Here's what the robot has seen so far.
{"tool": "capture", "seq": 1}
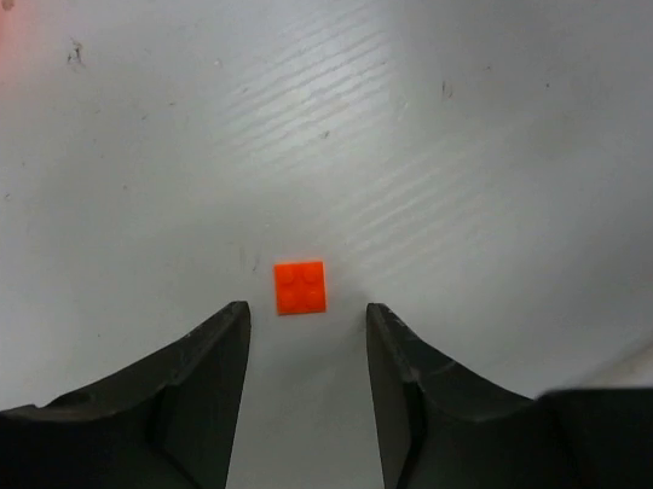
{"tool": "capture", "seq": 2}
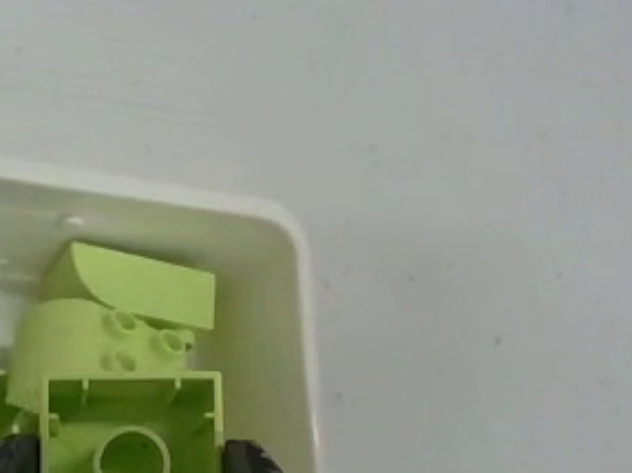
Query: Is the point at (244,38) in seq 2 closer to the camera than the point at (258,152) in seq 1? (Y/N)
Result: N
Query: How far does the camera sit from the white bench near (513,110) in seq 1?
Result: 0.156 m
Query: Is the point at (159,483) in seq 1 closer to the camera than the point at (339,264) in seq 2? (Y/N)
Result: Y
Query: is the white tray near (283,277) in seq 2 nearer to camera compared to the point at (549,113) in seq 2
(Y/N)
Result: Y
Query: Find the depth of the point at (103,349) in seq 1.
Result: 0.154 m
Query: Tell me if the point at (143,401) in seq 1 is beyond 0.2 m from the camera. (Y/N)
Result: N
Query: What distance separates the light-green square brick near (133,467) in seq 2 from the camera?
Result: 0.143 m
